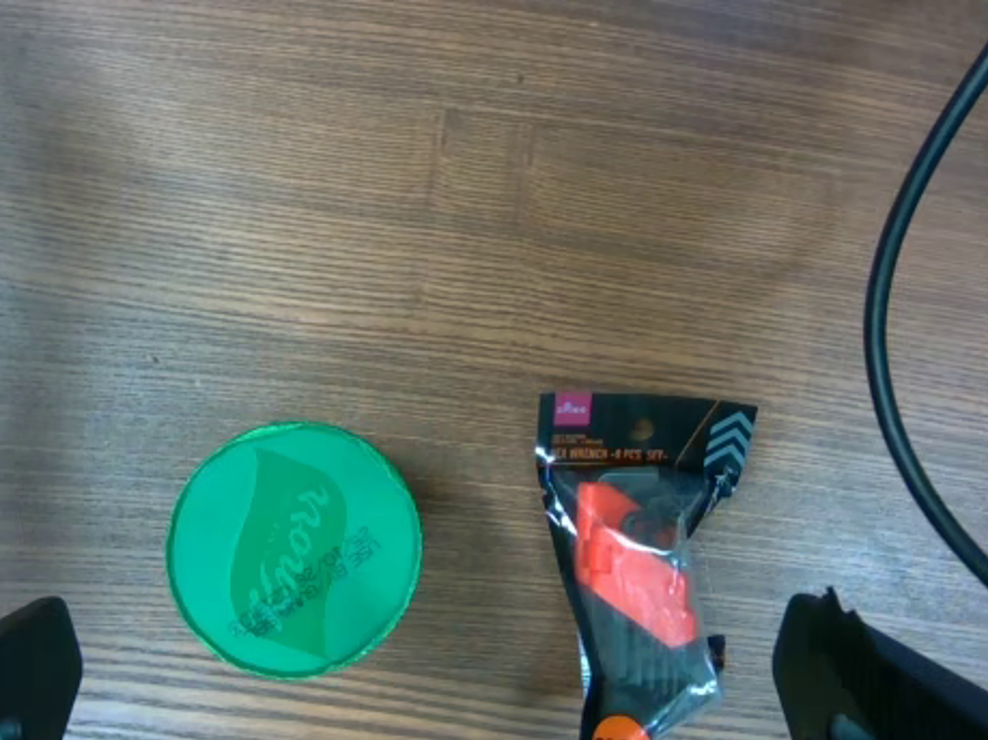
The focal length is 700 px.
In the pointing direction, the distance still to close between the jaws and the small packet is 15.9 cm.
From the hand's current position, the small packet is to the right.
